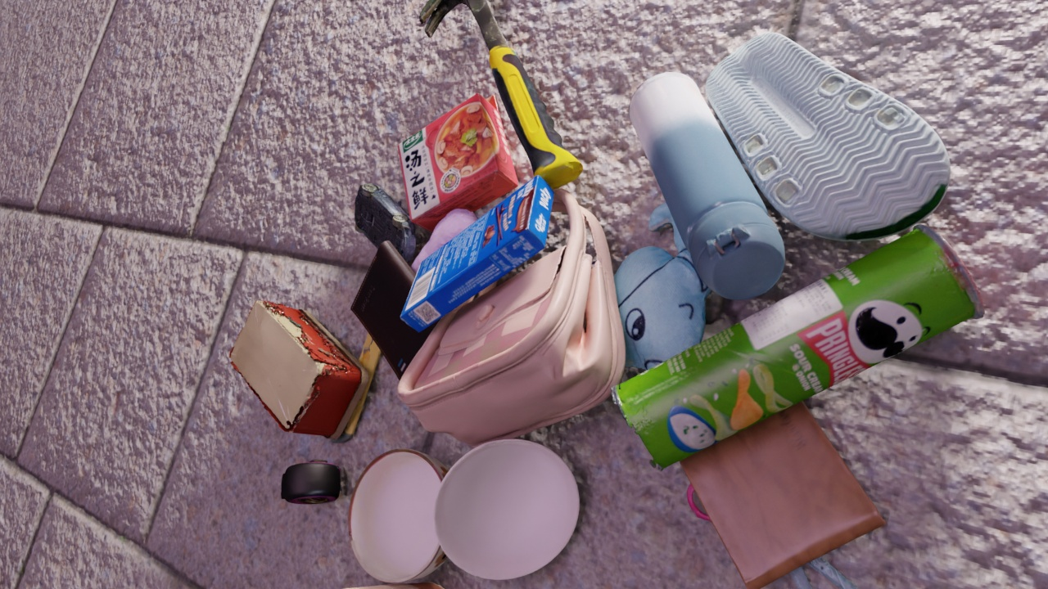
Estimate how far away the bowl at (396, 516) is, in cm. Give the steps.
Endpoints: (396, 449), (396, 583)
True size: about 12.1 cm
Apparent size = 583 - 449 = 134 px
Focal length: about 750 px
Distance from the camera = focal length * true size / apparent size = 750 * 12.1 / 134 = 67.7 cm
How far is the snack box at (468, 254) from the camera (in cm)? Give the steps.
Endpoints: (400, 315), (553, 198)
True size: about 17.0 cm
Apparent size = sqrt((553 - 400)^2 + (315 - 198)^2) = 193 px
Distance from the camera = focal length * true size / apparent size = 750 * 17.0 / 193 = 66.1 cm
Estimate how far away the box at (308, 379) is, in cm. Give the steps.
Endpoints: (245, 321), (347, 423)
True size: about 15.4 cm
Apparent size = sqrt((347 - 245)^2 + (423 - 321)^2) = 144 px
Distance from the camera = focal length * true size / apparent size = 750 * 15.4 / 144 = 80.2 cm
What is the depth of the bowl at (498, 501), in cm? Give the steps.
Endpoints: (434, 509), (579, 509)
True size: about 12.0 cm
Apparent size = 579 - 434 = 145 px
Distance from the camera = focal length * true size / apparent size = 750 * 12.0 / 145 = 62.1 cm
